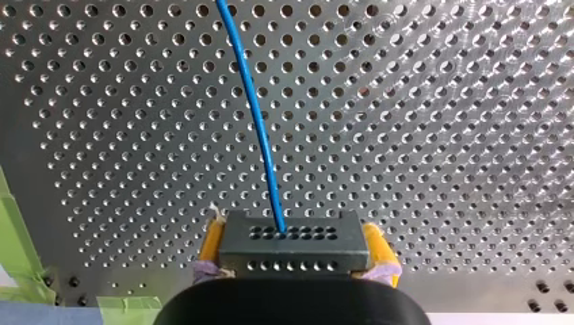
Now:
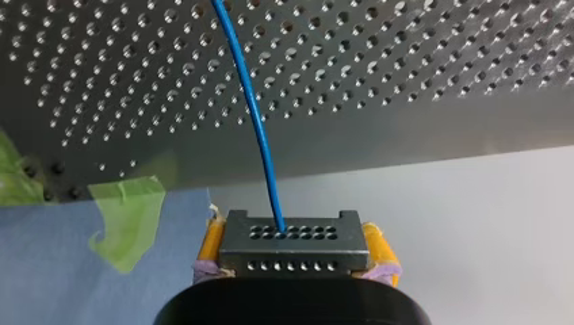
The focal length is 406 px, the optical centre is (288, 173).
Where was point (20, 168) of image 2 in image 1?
[41, 279]
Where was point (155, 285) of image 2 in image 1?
out of view
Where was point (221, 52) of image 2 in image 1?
hidden
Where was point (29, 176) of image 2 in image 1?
[46, 285]
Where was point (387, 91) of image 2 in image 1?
hidden
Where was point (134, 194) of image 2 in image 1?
[136, 307]
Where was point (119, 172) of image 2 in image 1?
[127, 290]
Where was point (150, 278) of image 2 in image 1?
out of view
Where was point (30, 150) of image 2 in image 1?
[54, 266]
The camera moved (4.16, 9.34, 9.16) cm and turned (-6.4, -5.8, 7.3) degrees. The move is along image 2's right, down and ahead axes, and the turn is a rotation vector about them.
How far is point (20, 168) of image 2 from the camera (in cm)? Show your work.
Same point in image 1: (41, 279)
Lens distortion: small
Without the rotation = (41, 279) rotated by (6.4, 5.8, -7.3) degrees = (111, 253)
Disparity in x = 111 - 20 = 91 px
Pixels from centre = 111 - 288 = -177 px
Depth = (focal length × move right - pixels from centre × move ahead) / disparity = (406 × 4.16 - (-177) × 9.16) / 91 = (1688.96 - (-1621.32)) / 91 = 3310.28 / 91 = 36.4 cm
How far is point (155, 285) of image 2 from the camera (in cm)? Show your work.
Same point in image 1: out of view, so can't triangulate
Depth ≈ 53.3 cm
